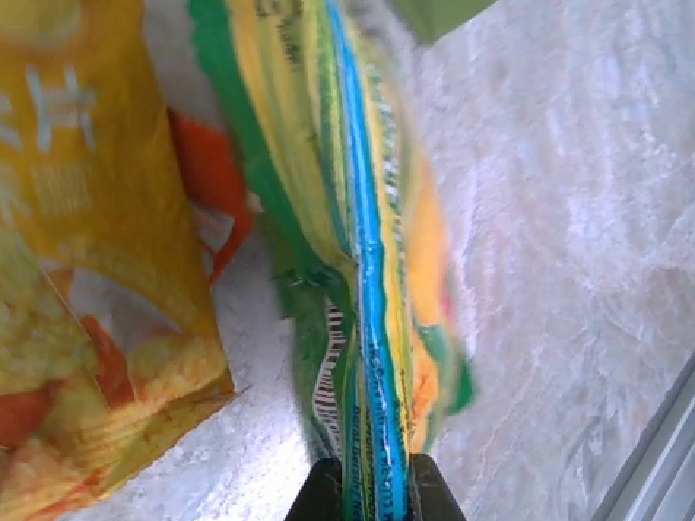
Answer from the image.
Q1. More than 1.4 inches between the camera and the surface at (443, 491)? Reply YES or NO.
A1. YES

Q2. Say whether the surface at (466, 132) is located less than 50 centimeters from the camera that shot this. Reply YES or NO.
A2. YES

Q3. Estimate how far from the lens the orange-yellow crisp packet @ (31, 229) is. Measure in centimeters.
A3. 11.6 centimeters, roughly.

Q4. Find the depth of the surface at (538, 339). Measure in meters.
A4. Looks like 0.247 meters.

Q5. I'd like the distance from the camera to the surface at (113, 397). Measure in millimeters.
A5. The camera is 130 millimeters from the surface at (113, 397).

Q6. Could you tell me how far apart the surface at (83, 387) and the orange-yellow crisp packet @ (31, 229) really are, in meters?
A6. That's roughly 0.035 meters.

